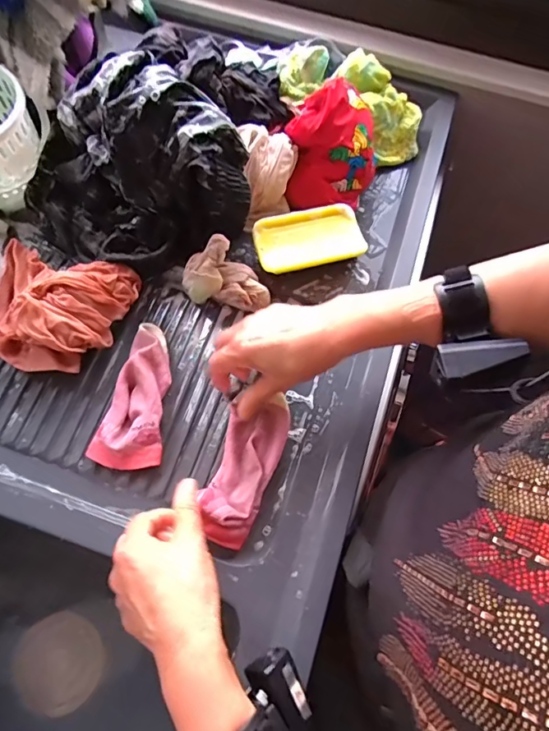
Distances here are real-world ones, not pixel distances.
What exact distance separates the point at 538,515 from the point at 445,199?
1086 mm

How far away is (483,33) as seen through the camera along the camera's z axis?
1.945 feet

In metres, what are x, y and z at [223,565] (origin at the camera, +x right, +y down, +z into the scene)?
(-0.045, 0.179, 0.416)

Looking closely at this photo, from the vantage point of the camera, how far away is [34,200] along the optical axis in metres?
0.536

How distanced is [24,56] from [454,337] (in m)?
0.526

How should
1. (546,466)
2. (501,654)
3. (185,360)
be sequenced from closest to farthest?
(501,654), (546,466), (185,360)

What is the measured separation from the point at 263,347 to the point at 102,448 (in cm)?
18.5

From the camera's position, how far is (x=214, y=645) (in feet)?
0.999

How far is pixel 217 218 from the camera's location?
48.6 cm

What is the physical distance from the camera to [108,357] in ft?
1.603

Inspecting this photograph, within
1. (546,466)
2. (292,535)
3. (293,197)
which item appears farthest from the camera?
(293,197)

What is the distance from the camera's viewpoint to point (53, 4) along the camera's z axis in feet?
1.582

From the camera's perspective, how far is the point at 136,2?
22.79 inches

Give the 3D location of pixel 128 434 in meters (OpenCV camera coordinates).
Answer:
(-0.138, 0.066, 0.440)

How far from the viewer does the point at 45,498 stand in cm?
43.2

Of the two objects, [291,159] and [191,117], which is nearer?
[191,117]

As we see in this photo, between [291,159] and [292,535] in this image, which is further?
[291,159]

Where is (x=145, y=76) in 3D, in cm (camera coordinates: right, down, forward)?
(-12.1, -27.2, 43.7)

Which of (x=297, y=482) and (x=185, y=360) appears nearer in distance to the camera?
(x=297, y=482)

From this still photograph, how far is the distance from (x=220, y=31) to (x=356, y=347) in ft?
1.863

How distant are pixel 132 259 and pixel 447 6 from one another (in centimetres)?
51.7

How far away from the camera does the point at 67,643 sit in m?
0.548

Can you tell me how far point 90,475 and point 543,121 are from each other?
747 mm
